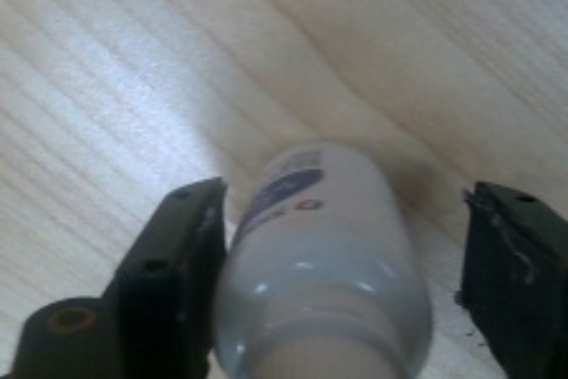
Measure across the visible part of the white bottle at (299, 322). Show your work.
Physical size: about 2.7 cm
Edges: (215, 322), (430, 322)
Apparent size = 430 - 215 = 215 px
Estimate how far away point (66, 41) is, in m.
0.111
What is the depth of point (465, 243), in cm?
11.9
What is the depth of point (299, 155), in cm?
10.4
